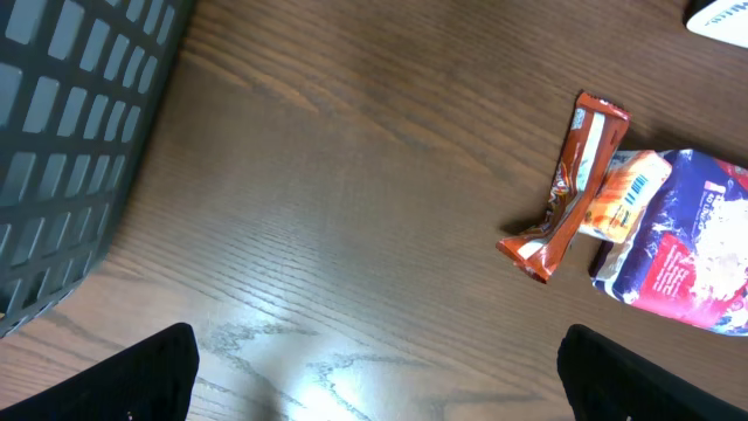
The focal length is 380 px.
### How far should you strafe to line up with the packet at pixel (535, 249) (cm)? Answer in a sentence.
In the left-right direction, the packet at pixel (535, 249) is displaced from the claw by 13.2 centimetres right.

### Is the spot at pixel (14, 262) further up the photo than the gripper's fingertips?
Yes.

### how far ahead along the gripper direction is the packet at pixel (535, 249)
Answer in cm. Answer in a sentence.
In the gripper's forward direction, the gap from the tips to the packet at pixel (535, 249) measures 19.8 centimetres.

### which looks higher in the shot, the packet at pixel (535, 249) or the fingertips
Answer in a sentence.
In the shot, the packet at pixel (535, 249) appears higher than the fingertips.

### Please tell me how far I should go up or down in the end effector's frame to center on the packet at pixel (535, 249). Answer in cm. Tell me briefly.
Shift 9.5 centimetres down.

